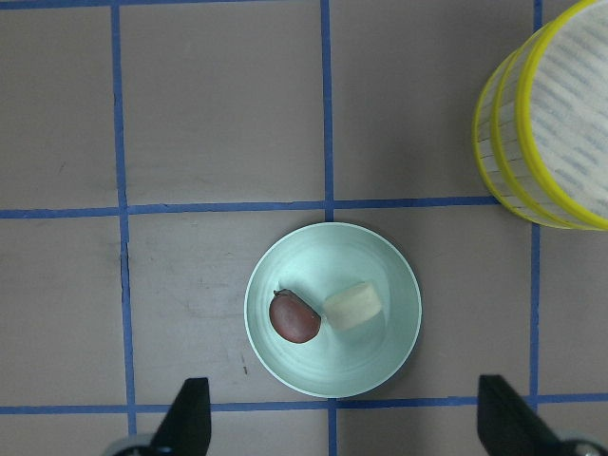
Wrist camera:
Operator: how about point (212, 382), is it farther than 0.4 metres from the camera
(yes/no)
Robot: yes
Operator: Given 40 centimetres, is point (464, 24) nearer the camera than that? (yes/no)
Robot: no
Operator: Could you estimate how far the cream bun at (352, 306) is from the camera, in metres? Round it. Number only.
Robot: 0.48
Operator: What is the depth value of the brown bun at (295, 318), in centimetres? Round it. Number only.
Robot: 48
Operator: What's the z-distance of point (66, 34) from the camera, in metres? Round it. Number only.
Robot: 0.51
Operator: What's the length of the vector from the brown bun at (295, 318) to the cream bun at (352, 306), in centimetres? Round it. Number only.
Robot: 6
